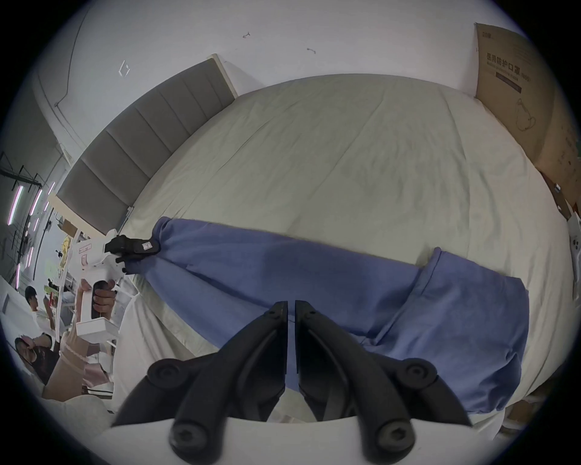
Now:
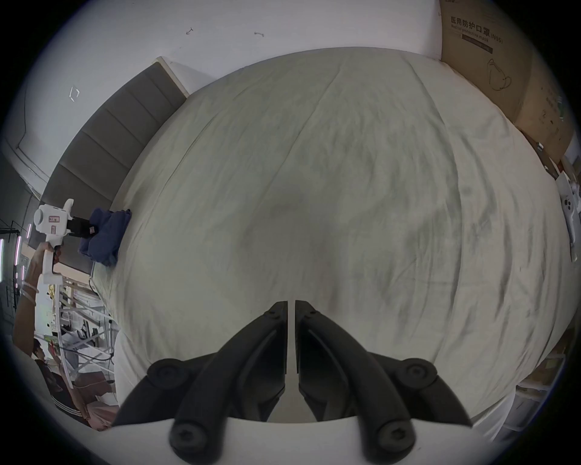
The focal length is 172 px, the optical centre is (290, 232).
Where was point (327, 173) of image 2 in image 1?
[365, 186]
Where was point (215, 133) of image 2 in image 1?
[268, 136]
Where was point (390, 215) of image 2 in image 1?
[410, 226]
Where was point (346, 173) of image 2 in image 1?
[380, 190]
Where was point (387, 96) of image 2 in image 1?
[421, 130]
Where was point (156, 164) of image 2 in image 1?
[205, 153]
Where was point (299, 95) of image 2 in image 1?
[346, 117]
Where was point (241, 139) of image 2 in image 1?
[294, 146]
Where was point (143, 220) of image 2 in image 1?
[188, 198]
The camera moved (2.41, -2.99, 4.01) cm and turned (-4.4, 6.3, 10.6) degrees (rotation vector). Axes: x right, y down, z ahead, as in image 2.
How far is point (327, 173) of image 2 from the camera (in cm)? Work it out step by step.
Same point in image 1: (365, 186)
Lens distortion: too large to triangulate
Estimated depth ≈ 18.7 cm
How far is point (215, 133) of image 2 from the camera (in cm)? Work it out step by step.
Same point in image 1: (268, 136)
Lens distortion: too large to triangulate
Estimated depth ≈ 30.9 cm
